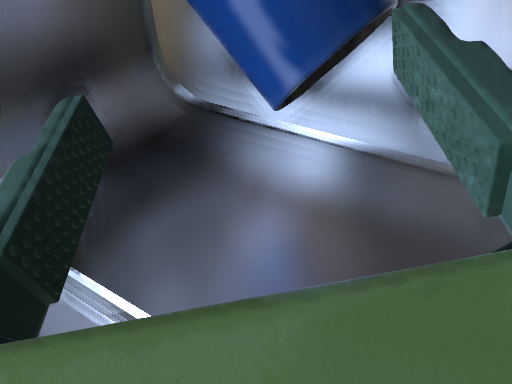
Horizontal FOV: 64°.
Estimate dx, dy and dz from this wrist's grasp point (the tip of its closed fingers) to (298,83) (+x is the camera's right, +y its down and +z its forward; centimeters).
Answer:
(2.6, -1.2, 4.5)

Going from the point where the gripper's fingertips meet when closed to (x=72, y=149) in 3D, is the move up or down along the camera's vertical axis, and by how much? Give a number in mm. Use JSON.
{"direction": "down", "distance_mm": 24}

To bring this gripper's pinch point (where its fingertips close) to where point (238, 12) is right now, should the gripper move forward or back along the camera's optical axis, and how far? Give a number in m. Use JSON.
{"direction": "forward", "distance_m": 0.044}

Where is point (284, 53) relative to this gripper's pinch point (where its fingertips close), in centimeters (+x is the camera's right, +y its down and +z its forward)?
(1.9, -2.4, 4.1)

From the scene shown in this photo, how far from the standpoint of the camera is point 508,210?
86 mm

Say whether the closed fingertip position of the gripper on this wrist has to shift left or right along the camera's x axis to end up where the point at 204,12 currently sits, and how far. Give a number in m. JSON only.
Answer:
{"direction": "left", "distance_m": 0.019}

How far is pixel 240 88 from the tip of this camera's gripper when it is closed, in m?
0.17

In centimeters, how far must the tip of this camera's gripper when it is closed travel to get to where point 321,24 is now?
5.8

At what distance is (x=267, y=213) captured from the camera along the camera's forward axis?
237mm

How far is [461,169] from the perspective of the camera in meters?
0.10

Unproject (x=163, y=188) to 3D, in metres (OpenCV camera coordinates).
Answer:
(-0.059, -0.002, 0.262)

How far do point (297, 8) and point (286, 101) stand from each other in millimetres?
67

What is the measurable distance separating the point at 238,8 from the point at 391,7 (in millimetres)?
70

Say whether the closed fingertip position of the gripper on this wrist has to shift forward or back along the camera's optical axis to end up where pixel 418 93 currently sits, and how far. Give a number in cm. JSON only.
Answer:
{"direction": "back", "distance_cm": 2.3}

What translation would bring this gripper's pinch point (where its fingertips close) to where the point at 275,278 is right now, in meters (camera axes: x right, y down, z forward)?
(0.016, 0.080, 0.060)

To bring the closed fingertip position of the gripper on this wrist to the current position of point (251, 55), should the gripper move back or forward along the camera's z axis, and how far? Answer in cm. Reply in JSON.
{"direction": "forward", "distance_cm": 5.3}

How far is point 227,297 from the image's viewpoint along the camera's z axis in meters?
0.20

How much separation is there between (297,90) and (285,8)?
7.3 cm

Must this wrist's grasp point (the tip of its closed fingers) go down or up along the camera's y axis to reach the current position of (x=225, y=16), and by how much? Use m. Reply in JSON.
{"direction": "up", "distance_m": 0.044}

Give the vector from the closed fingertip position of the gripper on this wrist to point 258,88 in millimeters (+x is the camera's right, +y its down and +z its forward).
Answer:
(7, -16, 70)
